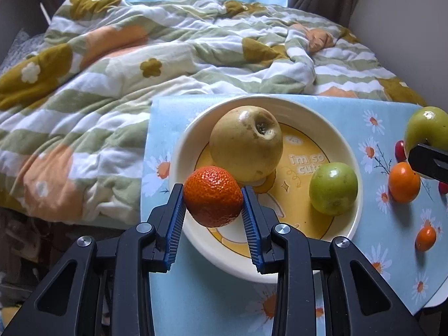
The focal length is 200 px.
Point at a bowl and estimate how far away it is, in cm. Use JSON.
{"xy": [178, 147], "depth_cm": 19.1}
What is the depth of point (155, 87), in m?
0.56
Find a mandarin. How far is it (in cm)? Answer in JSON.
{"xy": [213, 196], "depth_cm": 10.0}
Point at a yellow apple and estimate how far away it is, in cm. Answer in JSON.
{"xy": [245, 142], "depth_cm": 16.4}
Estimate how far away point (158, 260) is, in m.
0.07
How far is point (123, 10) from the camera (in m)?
0.60
